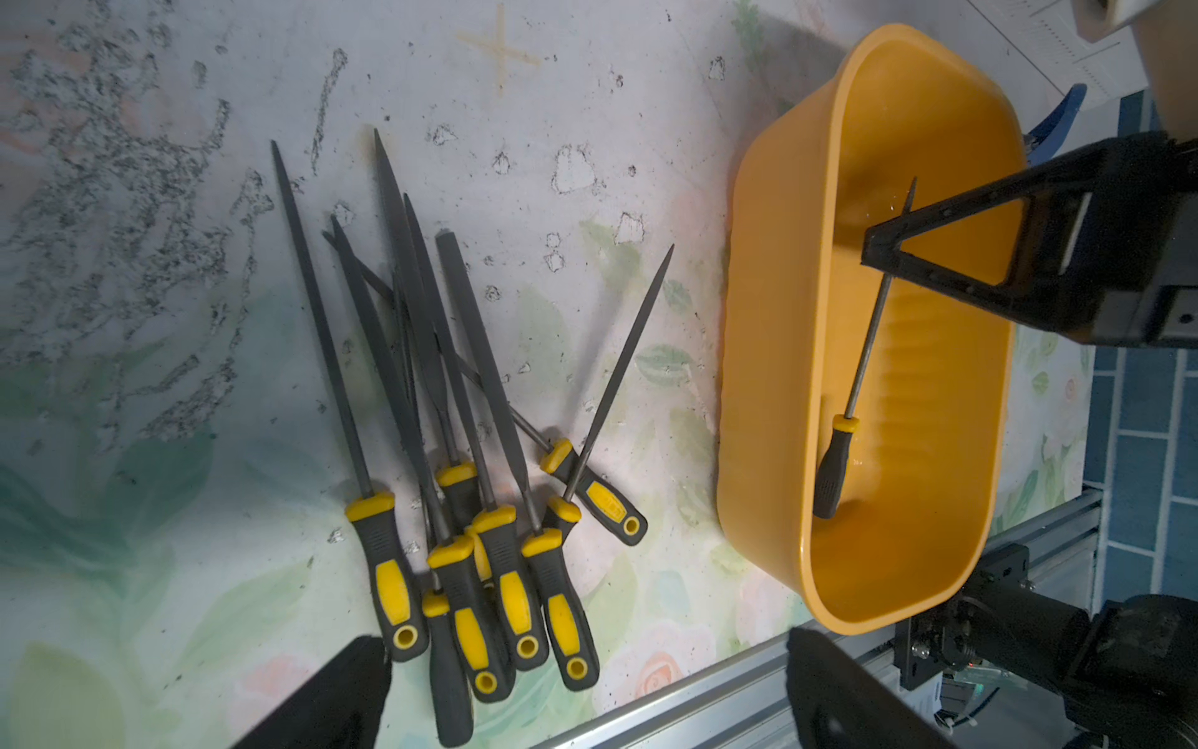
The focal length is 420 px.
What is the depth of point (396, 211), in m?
0.15
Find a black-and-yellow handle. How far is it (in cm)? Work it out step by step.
Pixel: (372, 513)
Edge pixels: (367, 498), (416, 656)
Apparent size = √((416 - 367)² + (656 - 498)²) = 165 px
Physical size ≈ 6.0 cm
Depth = focal length · physical size / apparent size = 420 · 6.0 / 165 = 15.3 cm
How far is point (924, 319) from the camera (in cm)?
25.7
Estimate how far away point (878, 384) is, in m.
0.27
